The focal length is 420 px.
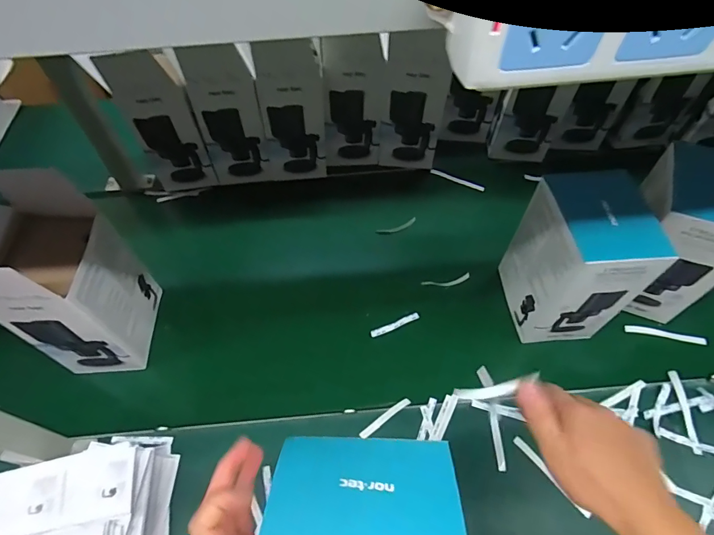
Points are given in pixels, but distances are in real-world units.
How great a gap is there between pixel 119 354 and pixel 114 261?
0.141 meters

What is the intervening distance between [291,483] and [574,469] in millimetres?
220

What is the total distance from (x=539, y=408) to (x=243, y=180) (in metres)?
0.718

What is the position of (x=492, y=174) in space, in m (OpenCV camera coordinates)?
(0.289, -0.201, 0.908)

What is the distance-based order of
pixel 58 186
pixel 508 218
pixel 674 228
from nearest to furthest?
1. pixel 58 186
2. pixel 674 228
3. pixel 508 218

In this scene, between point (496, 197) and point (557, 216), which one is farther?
point (496, 197)

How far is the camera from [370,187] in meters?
0.903

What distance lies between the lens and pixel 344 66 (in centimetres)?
72.0

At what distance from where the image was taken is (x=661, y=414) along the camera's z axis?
61.7 cm

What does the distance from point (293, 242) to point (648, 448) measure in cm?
70.9

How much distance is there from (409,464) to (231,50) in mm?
639

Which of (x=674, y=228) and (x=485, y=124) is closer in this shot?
(x=674, y=228)

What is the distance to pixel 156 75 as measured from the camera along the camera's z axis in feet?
2.235

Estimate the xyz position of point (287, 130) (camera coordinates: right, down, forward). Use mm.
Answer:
(-131, -260, 790)

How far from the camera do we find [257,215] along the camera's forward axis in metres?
0.911

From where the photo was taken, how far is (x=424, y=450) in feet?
1.216

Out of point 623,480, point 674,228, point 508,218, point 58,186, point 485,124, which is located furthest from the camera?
point 485,124

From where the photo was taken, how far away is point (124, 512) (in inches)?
19.66

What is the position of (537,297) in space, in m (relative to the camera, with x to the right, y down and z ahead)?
(0.264, 0.044, 0.626)

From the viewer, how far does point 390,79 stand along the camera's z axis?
2.454 ft

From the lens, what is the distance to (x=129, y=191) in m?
0.888

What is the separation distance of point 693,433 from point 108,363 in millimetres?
854

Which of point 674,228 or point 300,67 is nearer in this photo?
point 674,228
